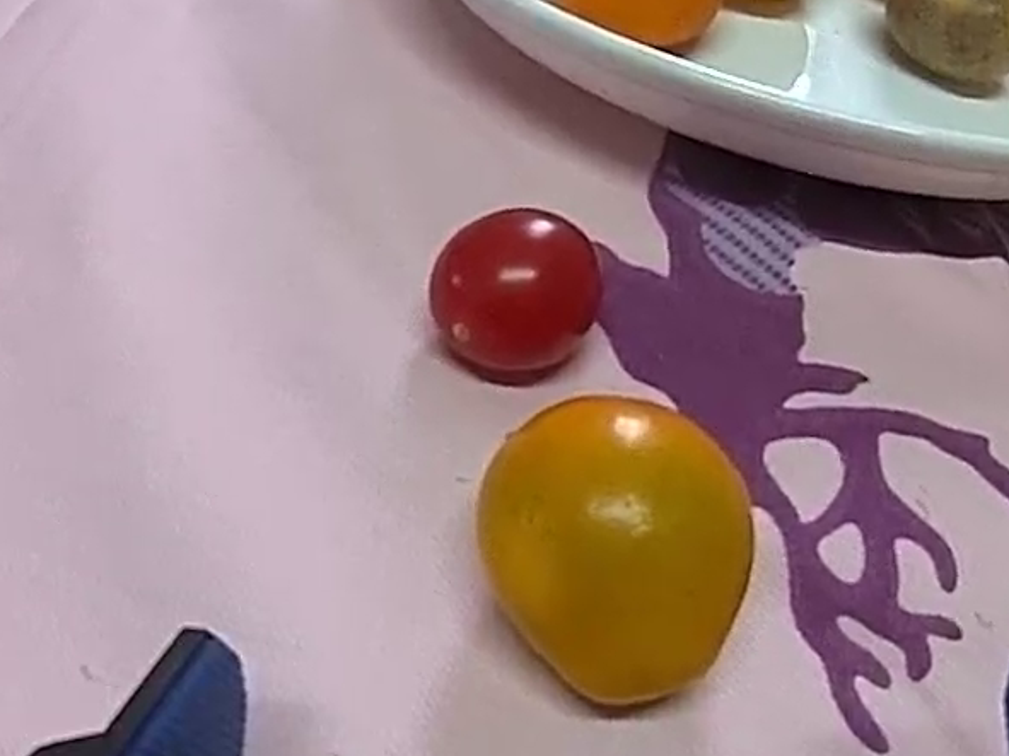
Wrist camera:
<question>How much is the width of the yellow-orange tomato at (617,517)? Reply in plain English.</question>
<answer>For the yellow-orange tomato at (617,517), the width is 3.7 cm.</answer>
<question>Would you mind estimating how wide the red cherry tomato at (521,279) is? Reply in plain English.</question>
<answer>The estimated width of the red cherry tomato at (521,279) is 2.9 cm.</answer>
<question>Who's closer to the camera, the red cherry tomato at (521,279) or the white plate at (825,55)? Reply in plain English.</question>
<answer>Measured from the camera, the closer of the red cherry tomato at (521,279) and the white plate at (825,55) is the red cherry tomato.</answer>
